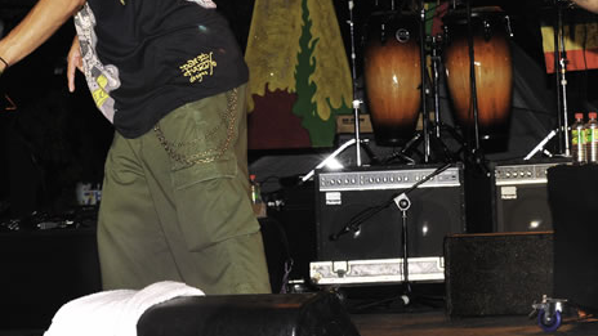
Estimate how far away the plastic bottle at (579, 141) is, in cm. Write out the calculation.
Edges: (578, 112), (579, 163)
Actual size ≈ 27.1 cm
Apparent size = √((579 − 578)² + (163 − 112)²) = 51 px
Focal length ≈ 1120 px
Depth = focal length × actual size / apparent size = 1120 × 27.1 / 51 = 595.1 cm
